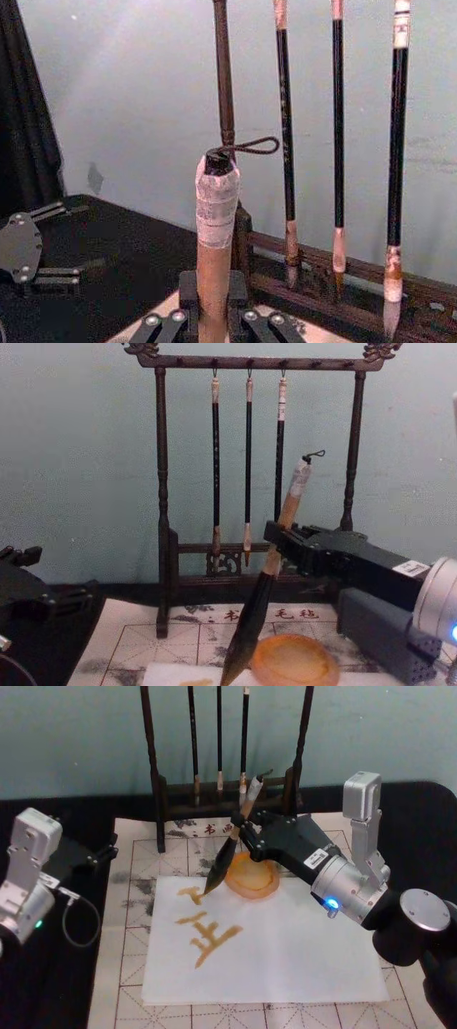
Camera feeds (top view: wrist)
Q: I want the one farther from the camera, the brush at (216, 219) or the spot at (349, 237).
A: the spot at (349, 237)
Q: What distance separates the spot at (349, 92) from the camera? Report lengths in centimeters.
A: 40.4cm
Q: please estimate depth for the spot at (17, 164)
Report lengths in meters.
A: 0.850m
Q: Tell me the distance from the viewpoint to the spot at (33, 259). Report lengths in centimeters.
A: 32.8cm
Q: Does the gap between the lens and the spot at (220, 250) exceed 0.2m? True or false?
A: false
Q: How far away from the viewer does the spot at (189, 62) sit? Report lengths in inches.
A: 21.1in
